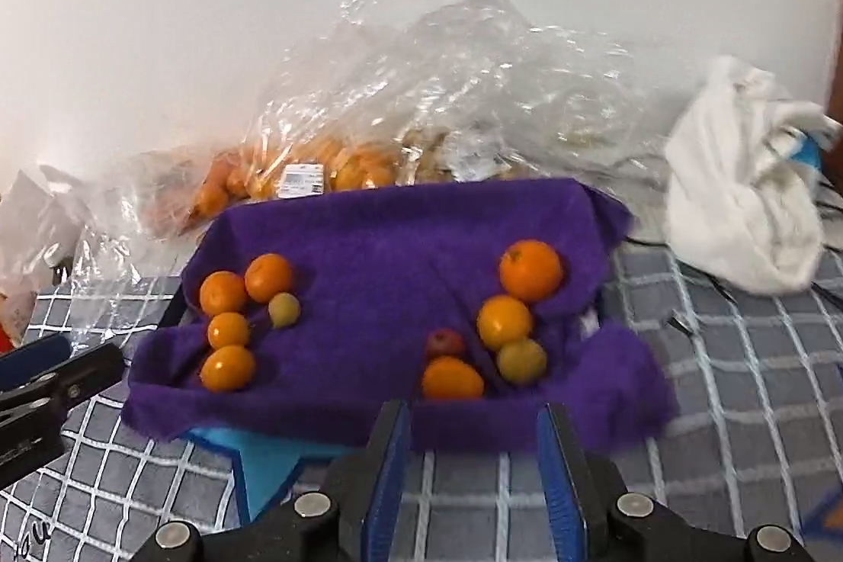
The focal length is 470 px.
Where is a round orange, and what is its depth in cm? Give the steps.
Position in the image: (529, 268)
Endpoints: (502, 256), (559, 284)
Size in the image = sqrt((559 - 502)**2 + (284 - 256)**2) = 64 px
Physical size ~ 4.3 cm
Distance from the camera = focal length * physical size / size in the image = 470 * 4.3 / 64 = 31.6 cm
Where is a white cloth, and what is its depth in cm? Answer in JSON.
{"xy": [740, 206], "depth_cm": 28.4}
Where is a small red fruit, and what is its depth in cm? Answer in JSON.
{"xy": [444, 341], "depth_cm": 29.2}
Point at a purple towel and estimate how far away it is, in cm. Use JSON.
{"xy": [393, 264], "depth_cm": 37.1}
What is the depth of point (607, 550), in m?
0.070
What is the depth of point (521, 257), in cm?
31.1
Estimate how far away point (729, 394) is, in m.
0.256
